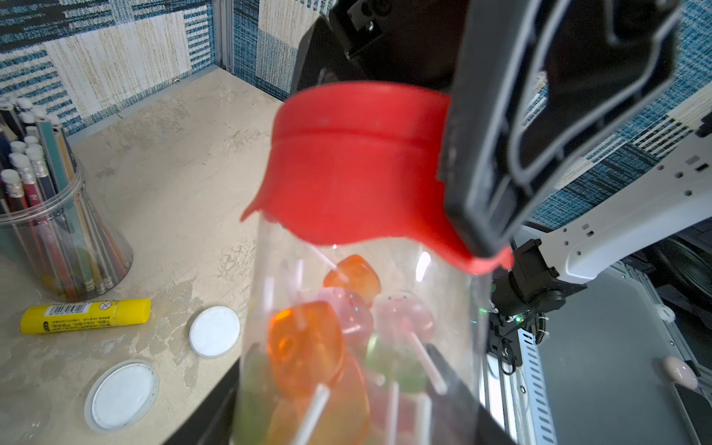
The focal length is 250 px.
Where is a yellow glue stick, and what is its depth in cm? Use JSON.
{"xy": [119, 312], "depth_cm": 26.2}
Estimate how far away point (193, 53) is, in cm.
56.8
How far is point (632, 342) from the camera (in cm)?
52.1
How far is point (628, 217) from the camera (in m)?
0.285
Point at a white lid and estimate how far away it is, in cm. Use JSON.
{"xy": [216, 325], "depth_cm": 29.5}
